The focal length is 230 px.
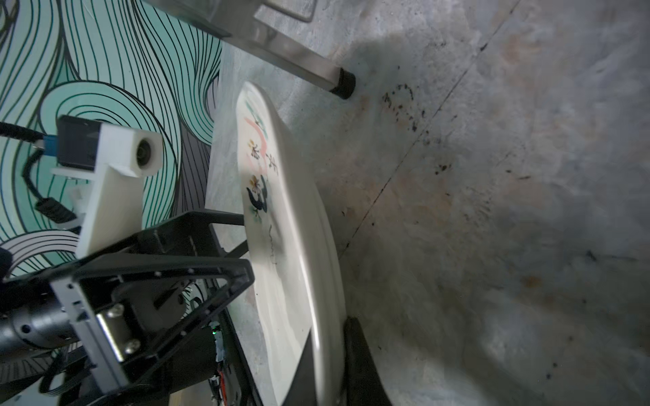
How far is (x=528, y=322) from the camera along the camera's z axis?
78 mm

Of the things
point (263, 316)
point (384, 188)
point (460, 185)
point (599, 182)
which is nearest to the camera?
point (599, 182)

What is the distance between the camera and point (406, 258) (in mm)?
115

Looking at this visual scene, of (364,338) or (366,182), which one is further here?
(366,182)

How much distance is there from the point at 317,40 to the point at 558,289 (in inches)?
8.12

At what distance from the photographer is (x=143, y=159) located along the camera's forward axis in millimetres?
164

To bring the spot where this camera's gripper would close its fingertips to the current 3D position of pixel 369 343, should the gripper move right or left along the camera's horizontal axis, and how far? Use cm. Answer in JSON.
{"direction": "right", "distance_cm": 2.1}

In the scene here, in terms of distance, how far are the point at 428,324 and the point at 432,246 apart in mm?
34

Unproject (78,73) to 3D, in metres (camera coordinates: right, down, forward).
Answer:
(-0.439, -0.203, 0.391)

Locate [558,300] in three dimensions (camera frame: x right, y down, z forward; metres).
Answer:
(0.071, 0.030, 0.073)

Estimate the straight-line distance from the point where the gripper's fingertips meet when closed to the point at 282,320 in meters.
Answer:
0.072

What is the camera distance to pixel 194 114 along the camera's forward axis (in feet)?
1.644

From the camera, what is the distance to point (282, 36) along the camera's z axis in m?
0.118

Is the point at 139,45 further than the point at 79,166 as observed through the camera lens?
Yes

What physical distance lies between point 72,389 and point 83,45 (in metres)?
0.480

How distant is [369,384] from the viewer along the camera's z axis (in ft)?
0.213

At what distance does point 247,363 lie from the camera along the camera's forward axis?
272mm

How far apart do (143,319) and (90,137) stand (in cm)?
11.2

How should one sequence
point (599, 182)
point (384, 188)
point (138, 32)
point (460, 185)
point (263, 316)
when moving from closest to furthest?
point (599, 182), point (460, 185), point (384, 188), point (263, 316), point (138, 32)

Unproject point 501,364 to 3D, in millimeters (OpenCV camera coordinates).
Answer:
(61, 56, 83)

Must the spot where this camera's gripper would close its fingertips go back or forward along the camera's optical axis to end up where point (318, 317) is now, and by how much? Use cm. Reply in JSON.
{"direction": "back", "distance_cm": 2.4}

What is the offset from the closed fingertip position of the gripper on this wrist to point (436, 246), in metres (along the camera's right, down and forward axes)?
(0.047, -0.031, 0.009)

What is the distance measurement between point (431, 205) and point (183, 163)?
0.567 meters

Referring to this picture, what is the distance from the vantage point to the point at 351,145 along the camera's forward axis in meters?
0.150

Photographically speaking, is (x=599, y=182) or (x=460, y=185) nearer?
(x=599, y=182)

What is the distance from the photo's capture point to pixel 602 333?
0.214ft

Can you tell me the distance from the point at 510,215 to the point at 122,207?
0.760 feet
